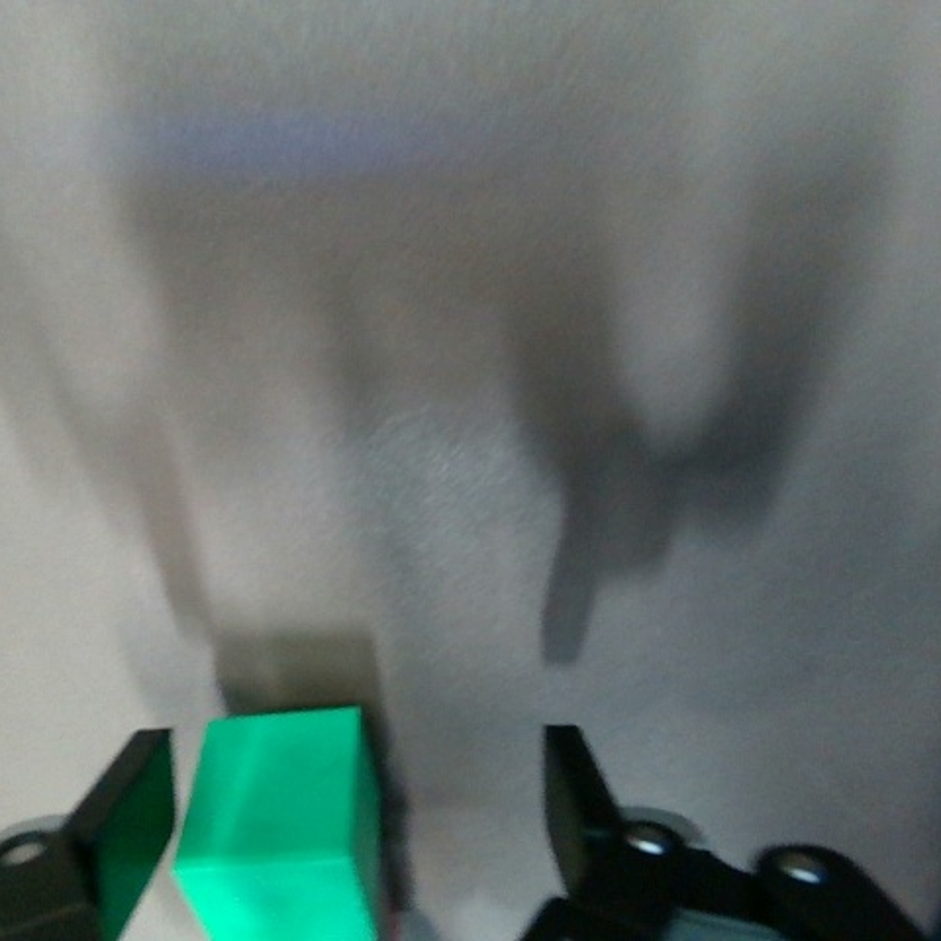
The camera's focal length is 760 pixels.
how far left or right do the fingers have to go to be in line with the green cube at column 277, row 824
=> left: 15 millimetres
